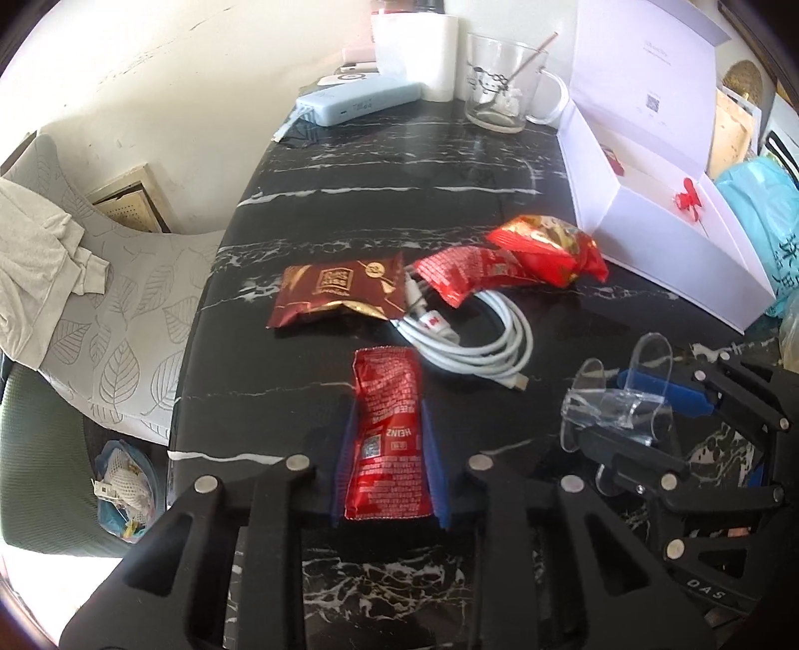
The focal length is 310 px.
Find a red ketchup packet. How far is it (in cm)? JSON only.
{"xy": [387, 430], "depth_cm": 10.5}
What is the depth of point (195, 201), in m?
0.615
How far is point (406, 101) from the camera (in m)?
0.316
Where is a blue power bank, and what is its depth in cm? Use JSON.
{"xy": [355, 103], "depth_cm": 27.3}
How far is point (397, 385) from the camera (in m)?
0.116
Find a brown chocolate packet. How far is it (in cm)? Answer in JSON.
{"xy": [340, 293], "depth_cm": 14.6}
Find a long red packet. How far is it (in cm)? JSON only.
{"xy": [465, 273], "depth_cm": 13.9}
